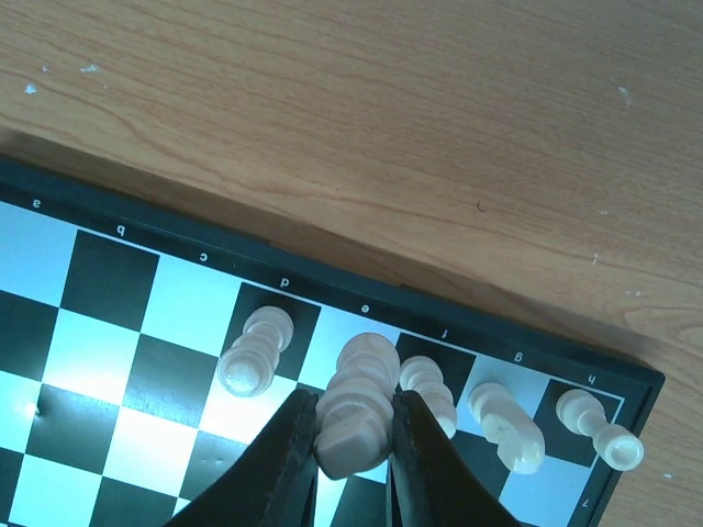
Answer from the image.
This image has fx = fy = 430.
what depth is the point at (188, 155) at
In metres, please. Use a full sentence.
From the viewpoint of this photo, the point at (188, 155) is 0.170 m away.
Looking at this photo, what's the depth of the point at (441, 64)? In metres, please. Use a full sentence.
Seen from the camera, the point at (441, 64) lies at a depth of 0.167 m.
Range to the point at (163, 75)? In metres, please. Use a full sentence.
The estimated depth of the point at (163, 75) from the camera is 0.165 m.
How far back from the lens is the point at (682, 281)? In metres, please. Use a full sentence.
The point at (682, 281) has a depth from the camera of 0.182 m.
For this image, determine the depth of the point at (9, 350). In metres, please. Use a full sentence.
From the lens, the point at (9, 350) is about 0.164 m away.
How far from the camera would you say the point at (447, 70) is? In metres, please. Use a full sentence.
The camera is separated from the point at (447, 70) by 0.167 m.
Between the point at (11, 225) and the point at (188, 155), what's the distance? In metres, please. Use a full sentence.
The real-world distance between the point at (11, 225) and the point at (188, 155) is approximately 0.068 m.
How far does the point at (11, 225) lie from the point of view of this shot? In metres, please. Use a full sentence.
The point at (11, 225) lies at roughly 0.157 m from the camera.
